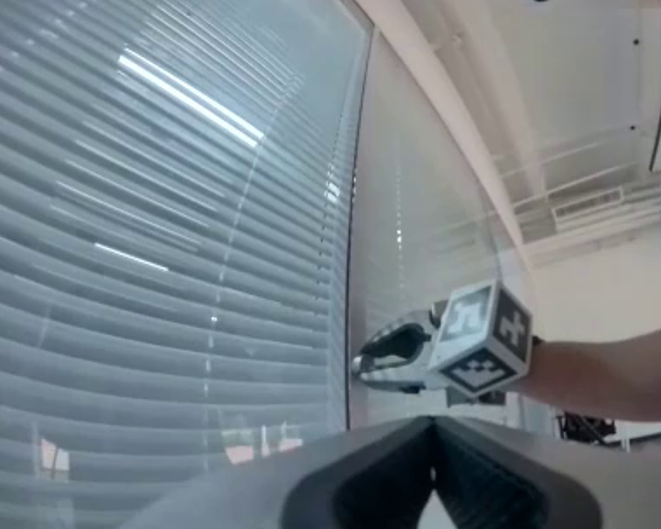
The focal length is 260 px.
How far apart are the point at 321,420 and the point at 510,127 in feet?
9.734

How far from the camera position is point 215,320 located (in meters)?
0.273

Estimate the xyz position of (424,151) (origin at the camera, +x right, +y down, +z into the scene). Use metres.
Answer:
(0.302, -0.396, 0.829)

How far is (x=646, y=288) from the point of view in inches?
63.07

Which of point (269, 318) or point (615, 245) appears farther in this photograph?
point (615, 245)

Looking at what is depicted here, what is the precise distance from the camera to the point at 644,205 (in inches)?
62.59

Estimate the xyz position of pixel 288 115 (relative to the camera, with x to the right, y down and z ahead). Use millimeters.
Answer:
(-79, -249, 431)

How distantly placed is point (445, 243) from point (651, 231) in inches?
145.79

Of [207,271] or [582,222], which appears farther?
[582,222]

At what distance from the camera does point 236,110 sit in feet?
1.182

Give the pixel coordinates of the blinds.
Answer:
(80, 196)

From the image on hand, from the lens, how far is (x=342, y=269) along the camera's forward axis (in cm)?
40.5

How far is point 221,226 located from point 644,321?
379.3 cm

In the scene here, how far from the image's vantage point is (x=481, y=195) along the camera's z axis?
1373mm

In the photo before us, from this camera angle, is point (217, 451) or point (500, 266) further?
point (500, 266)

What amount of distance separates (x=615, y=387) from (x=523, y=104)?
278.6 centimetres

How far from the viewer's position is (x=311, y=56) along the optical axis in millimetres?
521

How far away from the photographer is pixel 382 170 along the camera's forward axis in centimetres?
58.5
